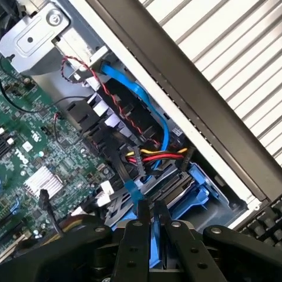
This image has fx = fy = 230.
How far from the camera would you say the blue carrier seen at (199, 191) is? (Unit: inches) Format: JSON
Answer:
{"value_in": 9.7}
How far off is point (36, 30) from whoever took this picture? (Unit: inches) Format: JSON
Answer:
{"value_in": 10.4}
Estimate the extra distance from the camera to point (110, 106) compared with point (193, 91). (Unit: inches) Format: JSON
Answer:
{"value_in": 2.6}
